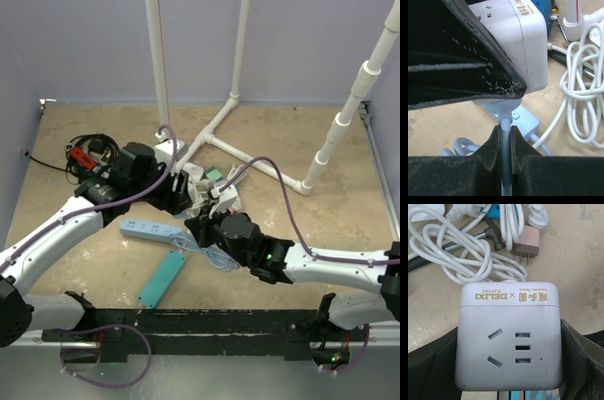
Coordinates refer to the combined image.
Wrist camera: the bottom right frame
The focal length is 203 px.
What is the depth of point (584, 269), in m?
0.37
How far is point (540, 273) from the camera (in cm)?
34.5
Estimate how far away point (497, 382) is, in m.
0.10
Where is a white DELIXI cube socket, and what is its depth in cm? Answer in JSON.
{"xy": [508, 310], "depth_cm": 10.7}
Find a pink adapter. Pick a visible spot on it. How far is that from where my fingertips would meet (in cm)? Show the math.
Where the fingertips would meet: at (515, 322), depth: about 14.8 cm
Pink adapter: at (527, 242), depth: about 31.2 cm
Forward = object depth - fingertip depth = 31.2 - 14.8 = 16.4 cm
Right of the fingertips: about 1.0 cm
Down from the fingertips: about -9.6 cm
Distance = sqrt(forward^2 + right^2 + down^2) = sqrt(16.4^2 + 1.0^2 + (-9.6)^2) = 19.0 cm
